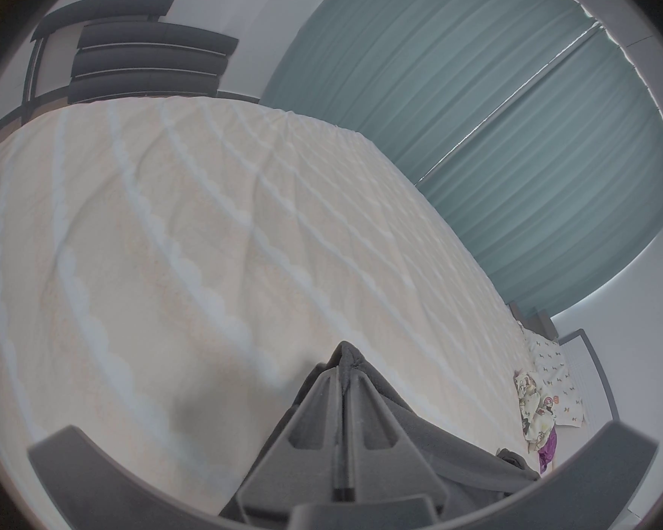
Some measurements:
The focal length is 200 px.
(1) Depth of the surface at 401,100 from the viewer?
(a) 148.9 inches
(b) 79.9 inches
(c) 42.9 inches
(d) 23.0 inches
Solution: c
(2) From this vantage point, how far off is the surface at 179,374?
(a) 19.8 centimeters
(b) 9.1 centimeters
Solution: b
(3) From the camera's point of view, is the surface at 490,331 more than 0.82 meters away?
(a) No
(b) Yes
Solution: a
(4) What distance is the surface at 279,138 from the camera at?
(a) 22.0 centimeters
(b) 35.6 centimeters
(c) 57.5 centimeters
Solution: b
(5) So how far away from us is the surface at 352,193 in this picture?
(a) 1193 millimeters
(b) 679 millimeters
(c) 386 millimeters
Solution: c
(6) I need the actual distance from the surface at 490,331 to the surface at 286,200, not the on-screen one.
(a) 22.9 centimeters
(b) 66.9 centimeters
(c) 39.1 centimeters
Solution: b
